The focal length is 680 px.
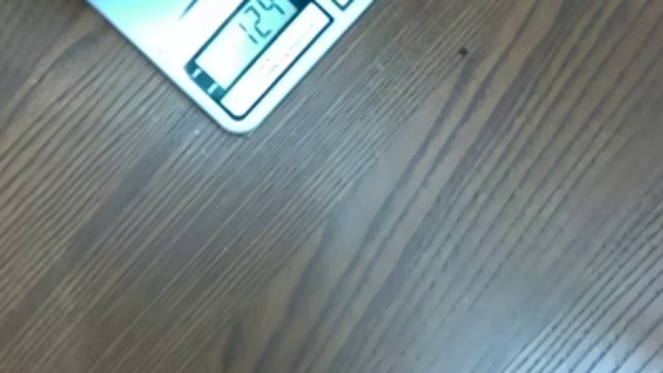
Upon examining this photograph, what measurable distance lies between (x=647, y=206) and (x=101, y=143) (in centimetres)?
28.0

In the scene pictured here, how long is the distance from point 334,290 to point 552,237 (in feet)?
0.374

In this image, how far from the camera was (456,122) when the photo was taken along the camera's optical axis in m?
0.360

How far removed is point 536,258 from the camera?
14.31 inches

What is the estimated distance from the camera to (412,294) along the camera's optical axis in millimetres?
357

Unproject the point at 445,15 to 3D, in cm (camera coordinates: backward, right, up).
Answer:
(-36.1, 5.6, 8.5)

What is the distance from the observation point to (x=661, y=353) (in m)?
0.370

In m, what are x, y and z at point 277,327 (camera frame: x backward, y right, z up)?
(-0.349, -0.028, -0.073)

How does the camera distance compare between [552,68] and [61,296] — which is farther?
[552,68]

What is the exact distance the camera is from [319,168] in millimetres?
353

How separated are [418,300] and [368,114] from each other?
0.325ft

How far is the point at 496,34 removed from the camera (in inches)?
14.30

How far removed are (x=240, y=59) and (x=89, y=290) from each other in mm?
141

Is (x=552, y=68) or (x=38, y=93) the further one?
(x=552, y=68)

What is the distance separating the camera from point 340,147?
0.354 meters

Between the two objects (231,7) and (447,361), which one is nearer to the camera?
(231,7)

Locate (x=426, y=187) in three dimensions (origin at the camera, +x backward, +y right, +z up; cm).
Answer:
(-35.8, 4.7, -0.1)

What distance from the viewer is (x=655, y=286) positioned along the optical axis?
370 mm

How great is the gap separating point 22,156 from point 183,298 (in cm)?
11.2

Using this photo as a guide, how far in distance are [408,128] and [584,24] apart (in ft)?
0.335

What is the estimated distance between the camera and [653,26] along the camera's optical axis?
1.218ft
